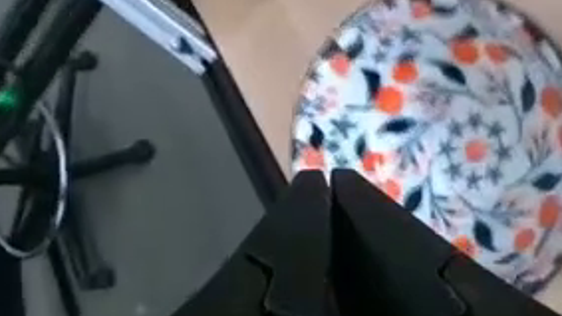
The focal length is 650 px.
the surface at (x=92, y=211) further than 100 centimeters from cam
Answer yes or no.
yes

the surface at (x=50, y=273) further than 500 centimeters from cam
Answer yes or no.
no

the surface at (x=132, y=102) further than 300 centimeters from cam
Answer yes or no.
no

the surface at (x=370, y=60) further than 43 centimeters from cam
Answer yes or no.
no

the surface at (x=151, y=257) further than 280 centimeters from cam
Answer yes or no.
no

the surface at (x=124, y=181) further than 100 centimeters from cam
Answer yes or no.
yes

